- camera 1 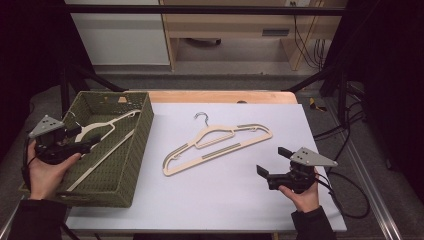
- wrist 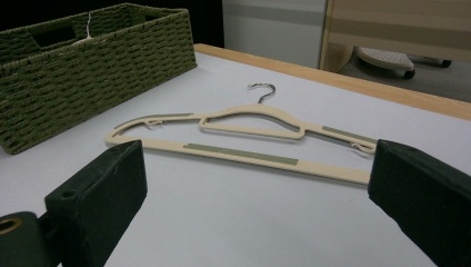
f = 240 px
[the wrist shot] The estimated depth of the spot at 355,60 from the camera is 191.7 cm.
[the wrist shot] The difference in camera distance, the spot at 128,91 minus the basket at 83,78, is 6.6 cm.
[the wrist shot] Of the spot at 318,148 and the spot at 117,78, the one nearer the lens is the spot at 318,148.
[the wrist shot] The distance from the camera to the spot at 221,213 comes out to 25.2 cm.
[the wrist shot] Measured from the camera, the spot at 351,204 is 24.6 cm away.
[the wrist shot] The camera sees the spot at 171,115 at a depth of 40.0 cm.
